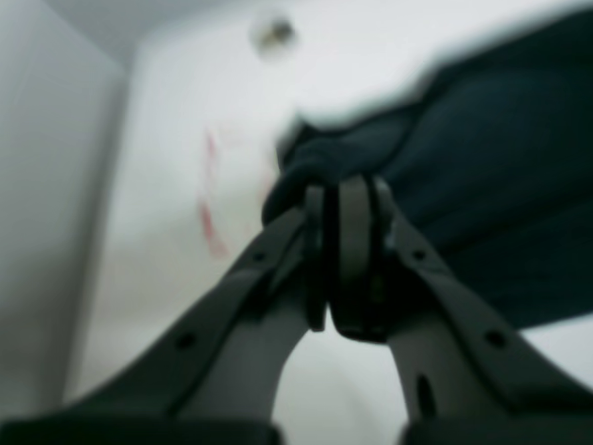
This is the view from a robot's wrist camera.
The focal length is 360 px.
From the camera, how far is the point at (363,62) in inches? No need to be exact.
The depth is 16 inches.

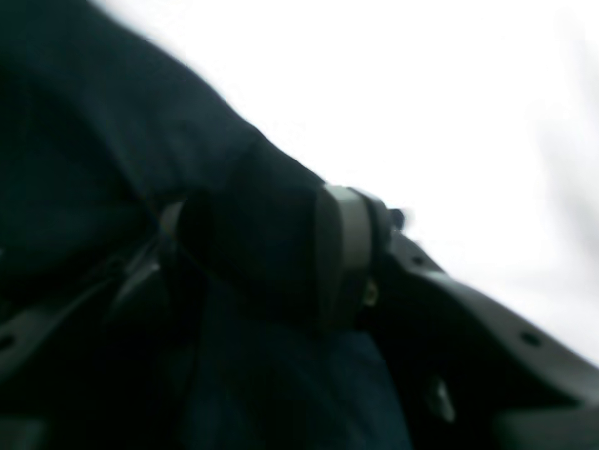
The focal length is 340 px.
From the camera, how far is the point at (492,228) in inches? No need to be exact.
The depth is 8 inches.

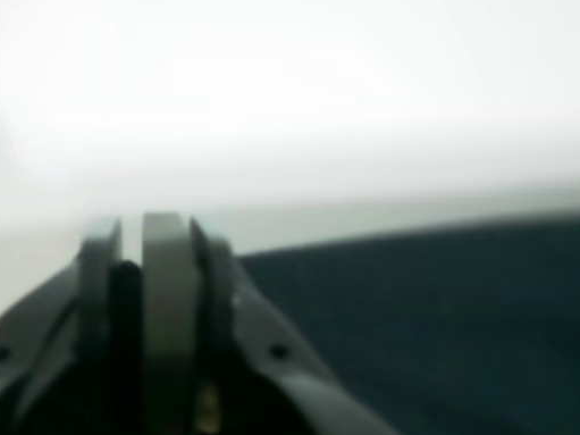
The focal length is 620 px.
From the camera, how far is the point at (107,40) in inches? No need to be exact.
The depth is 8 inches.

